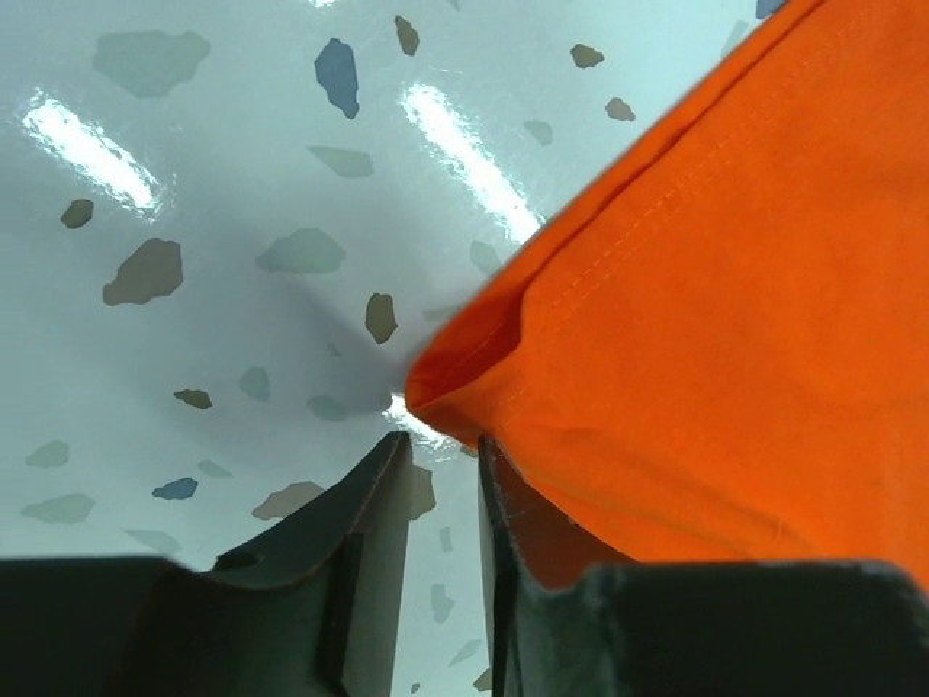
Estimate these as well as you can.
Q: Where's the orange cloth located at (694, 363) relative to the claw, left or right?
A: Right!
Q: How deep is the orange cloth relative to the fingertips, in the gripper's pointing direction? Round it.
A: I'd say 4 centimetres.
